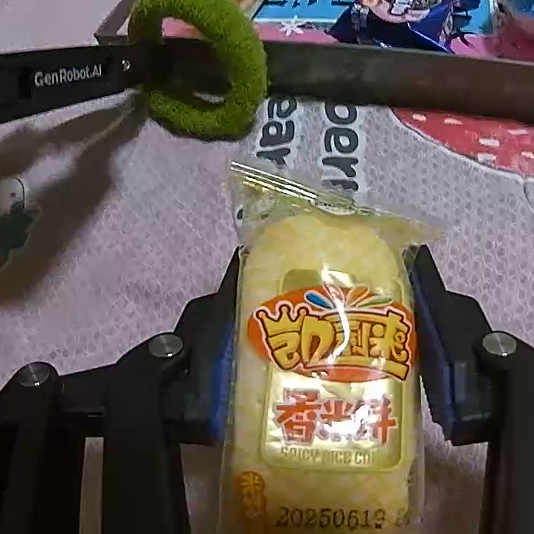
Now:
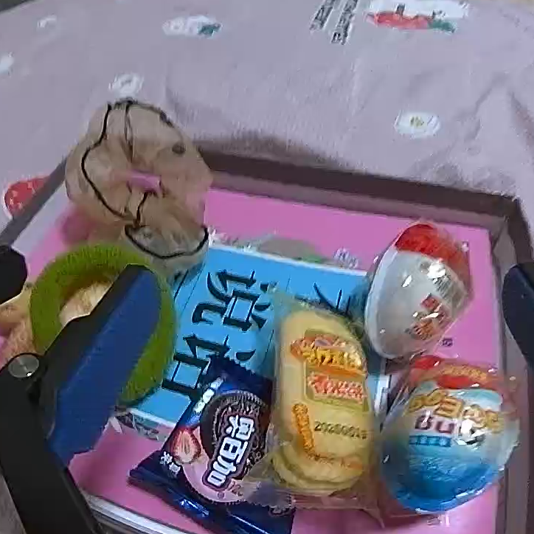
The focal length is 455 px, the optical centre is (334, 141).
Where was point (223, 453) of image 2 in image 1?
[398, 1]
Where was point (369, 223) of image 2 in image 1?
out of view
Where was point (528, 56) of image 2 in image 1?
out of view
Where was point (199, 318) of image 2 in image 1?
out of view
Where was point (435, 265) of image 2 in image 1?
out of view
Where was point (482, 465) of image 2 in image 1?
out of view
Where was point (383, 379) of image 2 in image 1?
out of view
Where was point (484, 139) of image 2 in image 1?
out of view
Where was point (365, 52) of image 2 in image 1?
out of view
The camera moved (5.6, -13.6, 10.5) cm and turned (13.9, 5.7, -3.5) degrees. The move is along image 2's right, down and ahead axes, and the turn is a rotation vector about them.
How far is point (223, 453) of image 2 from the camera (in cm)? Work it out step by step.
In image 1: (398, 1)
Lens distortion: too large to triangulate
Estimated depth ≈ 14.2 cm
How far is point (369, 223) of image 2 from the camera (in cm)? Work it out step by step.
In image 1: out of view, so can't triangulate
Estimated depth ≈ 28.2 cm
